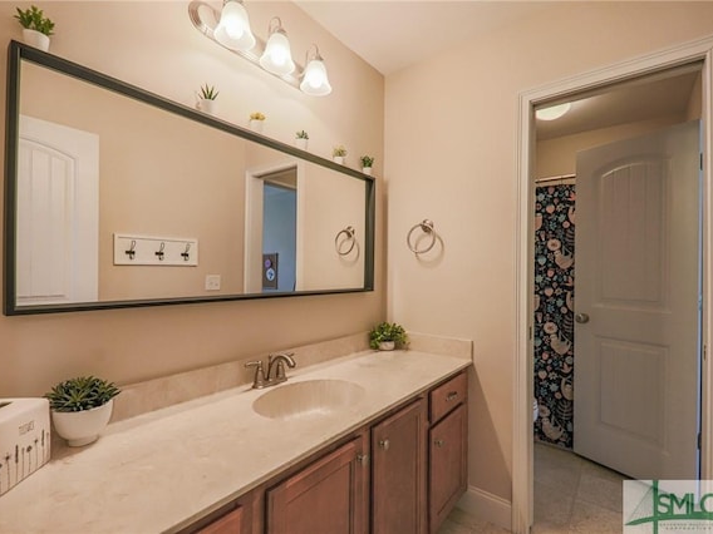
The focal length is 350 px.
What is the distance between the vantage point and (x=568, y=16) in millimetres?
1631

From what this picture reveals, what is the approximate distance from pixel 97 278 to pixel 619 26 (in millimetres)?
2204

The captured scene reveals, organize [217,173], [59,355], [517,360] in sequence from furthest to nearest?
1. [517,360]
2. [217,173]
3. [59,355]

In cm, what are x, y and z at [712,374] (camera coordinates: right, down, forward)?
(129, 39, 130)

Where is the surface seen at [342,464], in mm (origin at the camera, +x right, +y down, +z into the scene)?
(-44, 585, 1039)

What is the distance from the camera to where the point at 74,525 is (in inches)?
24.3

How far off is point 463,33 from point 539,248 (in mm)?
1677

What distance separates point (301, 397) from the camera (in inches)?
57.2

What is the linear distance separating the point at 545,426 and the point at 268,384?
2.29m

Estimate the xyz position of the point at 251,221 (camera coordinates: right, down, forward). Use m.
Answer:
(-0.43, -0.19, 1.43)

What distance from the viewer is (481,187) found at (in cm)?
184

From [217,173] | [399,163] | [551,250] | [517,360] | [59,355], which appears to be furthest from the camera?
[551,250]

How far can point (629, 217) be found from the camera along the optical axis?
7.13 ft

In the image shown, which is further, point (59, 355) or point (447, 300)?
point (447, 300)

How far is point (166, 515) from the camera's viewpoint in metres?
0.65

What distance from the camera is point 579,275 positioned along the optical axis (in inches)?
95.7

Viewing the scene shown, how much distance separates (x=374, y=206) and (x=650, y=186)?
162 cm

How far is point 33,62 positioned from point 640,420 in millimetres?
3165

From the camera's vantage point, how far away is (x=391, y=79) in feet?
7.23

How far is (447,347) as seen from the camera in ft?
6.30

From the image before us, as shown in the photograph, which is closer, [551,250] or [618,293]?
[618,293]

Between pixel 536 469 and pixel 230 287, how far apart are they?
7.43 ft

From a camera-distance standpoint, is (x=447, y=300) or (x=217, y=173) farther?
(x=447, y=300)
